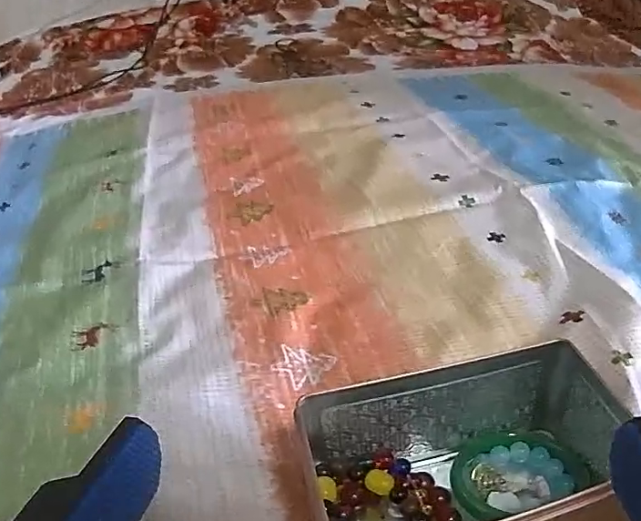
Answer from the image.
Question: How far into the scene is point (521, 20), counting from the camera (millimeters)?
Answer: 1034

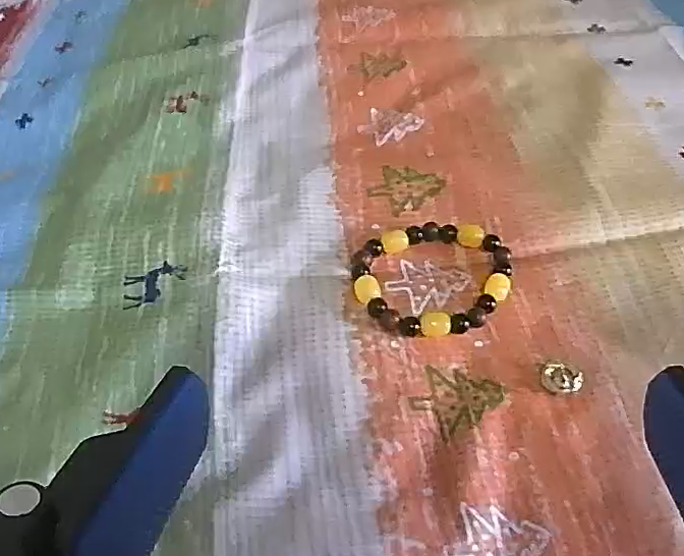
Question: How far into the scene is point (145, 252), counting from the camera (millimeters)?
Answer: 330

